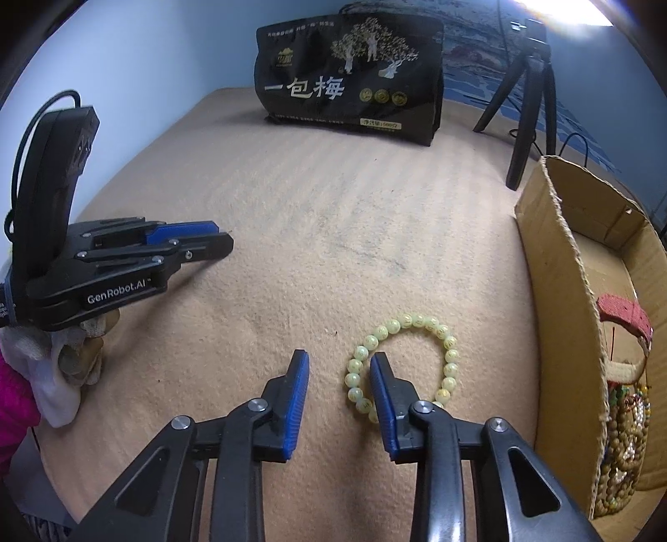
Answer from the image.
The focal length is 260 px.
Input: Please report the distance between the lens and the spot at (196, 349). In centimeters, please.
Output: 14.2 centimeters
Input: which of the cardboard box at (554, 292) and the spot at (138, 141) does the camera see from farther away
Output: the spot at (138, 141)
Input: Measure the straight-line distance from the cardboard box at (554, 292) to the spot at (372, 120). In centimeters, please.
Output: 24.5 centimeters
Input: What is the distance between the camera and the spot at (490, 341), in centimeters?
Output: 12.8 centimeters
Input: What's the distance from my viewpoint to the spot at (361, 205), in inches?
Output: 7.5 inches
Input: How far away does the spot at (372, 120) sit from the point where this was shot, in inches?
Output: 9.4 inches
